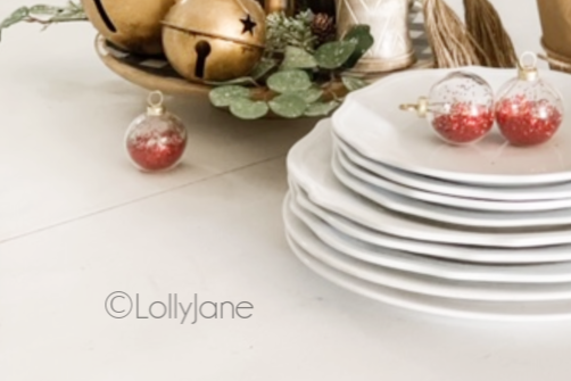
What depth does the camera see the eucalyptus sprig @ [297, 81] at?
It's about 159 cm away.
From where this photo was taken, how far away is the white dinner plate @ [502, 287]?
Its depth is about 137 cm.
